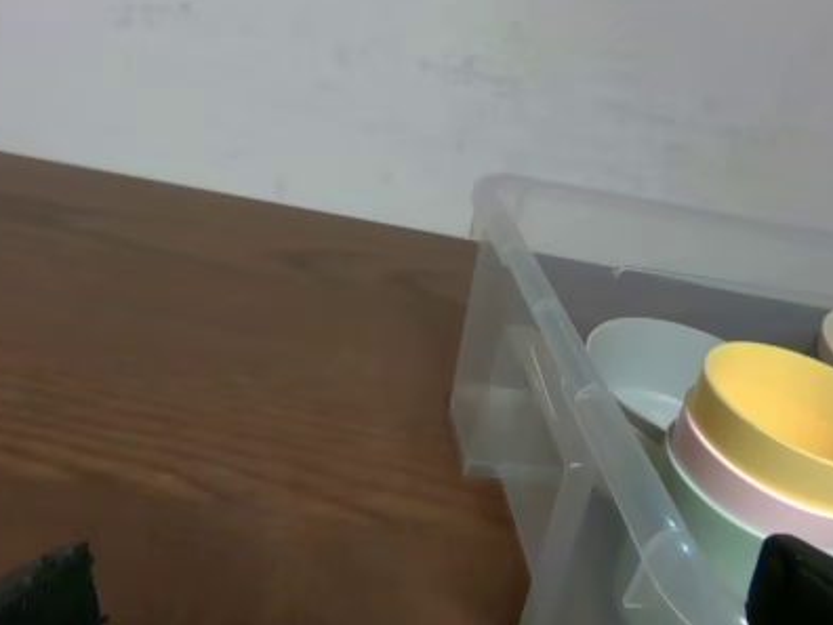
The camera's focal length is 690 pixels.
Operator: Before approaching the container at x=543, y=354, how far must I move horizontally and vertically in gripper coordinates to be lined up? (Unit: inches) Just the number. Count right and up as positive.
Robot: 1.9, -1.6
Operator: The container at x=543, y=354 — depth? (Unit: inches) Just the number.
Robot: 9.6
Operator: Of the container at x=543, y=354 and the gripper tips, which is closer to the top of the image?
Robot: the container at x=543, y=354
